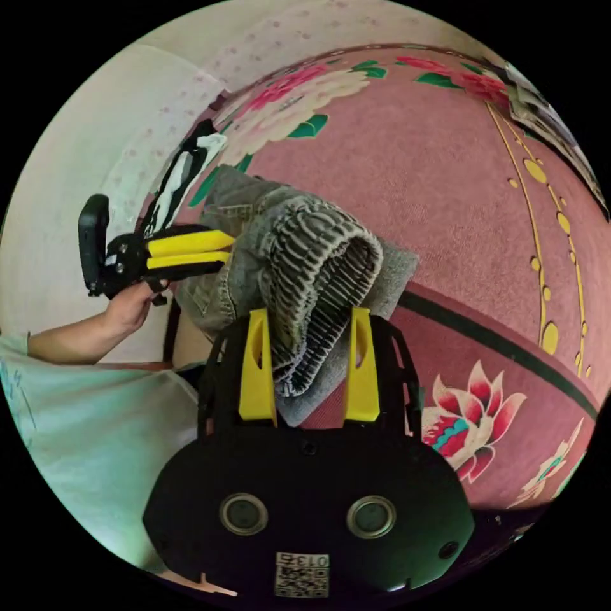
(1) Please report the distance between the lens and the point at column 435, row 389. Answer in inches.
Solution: The point at column 435, row 389 sits about 5.8 in away.
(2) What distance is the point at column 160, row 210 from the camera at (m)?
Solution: Roughly 0.549 m from the viewpoint.
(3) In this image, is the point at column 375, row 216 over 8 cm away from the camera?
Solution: Yes
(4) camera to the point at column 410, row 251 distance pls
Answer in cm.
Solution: Its depth is about 17.4 cm.
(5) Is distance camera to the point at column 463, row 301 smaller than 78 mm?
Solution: No
